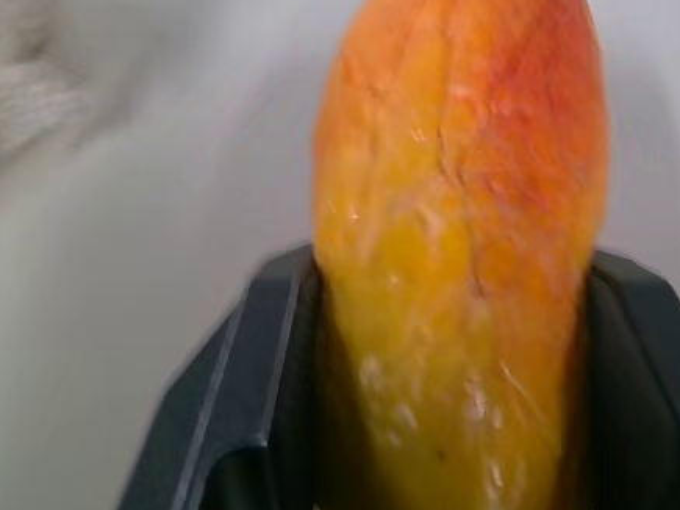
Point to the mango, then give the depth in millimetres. (457, 241), 66 mm
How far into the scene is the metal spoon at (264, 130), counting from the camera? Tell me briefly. I can't tell, because I don't see any metal spoon.
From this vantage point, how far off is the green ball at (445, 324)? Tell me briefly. I don't see any green ball in this image.
